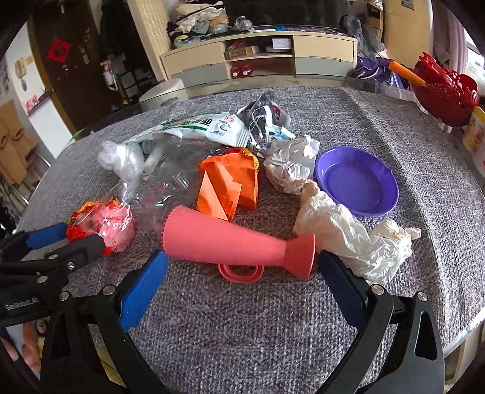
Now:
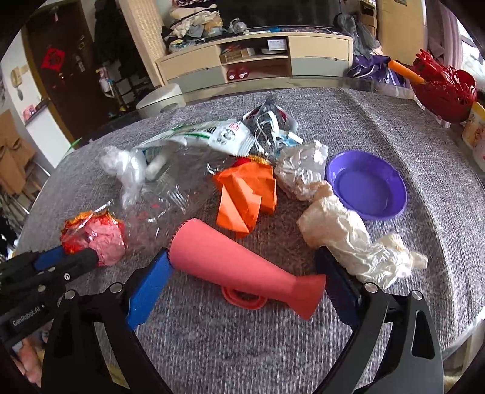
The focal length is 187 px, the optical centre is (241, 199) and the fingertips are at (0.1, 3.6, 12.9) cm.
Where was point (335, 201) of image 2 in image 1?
[323, 197]
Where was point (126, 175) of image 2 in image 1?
[125, 170]
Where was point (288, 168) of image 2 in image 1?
[277, 161]
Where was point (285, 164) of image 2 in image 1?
[274, 156]
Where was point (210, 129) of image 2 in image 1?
[206, 121]
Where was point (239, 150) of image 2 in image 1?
[237, 141]
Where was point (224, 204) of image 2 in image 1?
[204, 189]
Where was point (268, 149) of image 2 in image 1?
[260, 142]
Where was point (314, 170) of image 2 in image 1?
[303, 164]
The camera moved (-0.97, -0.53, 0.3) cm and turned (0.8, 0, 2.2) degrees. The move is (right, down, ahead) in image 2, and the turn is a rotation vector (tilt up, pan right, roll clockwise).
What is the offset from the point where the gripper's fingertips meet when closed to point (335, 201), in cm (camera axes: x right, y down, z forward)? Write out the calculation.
Same point in image 1: (323, 197)
Lens distortion: too large to triangulate
Estimated depth ≈ 11.1 cm
Right of the camera ≈ 6.1 cm
Down from the camera ≈ 0.1 cm
Offset = (right, down, depth) - fingertips = (6.1, 0.1, 11.1) - (0.1, 3.6, 12.9) = (6.0, -3.5, -1.8) cm
If I closed now, would that point be between the fingertips? no
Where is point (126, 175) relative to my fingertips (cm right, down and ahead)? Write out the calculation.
Same point in image 1: (125, 170)
Lens distortion: too large to triangulate
Estimated depth ≈ 14.6 cm
Right of the camera ≈ -10.5 cm
Down from the camera ≈ -2.2 cm
Offset = (right, down, depth) - fingertips = (-10.5, -2.2, 14.6) - (0.1, 3.6, 12.9) = (-10.6, -5.8, 1.7) cm
If I closed now, would that point be between the fingertips? no
